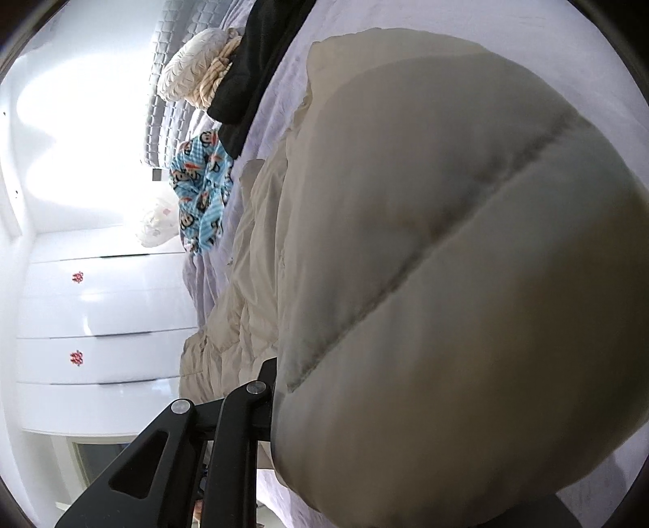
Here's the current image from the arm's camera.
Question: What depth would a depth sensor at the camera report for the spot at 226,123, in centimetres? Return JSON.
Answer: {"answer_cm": 45}

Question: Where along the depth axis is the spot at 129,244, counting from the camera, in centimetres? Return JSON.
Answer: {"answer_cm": 168}

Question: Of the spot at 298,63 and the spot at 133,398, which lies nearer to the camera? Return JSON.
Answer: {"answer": "spot at 298,63"}

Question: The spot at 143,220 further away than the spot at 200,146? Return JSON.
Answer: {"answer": true}

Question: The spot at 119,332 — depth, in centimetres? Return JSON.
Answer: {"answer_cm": 136}

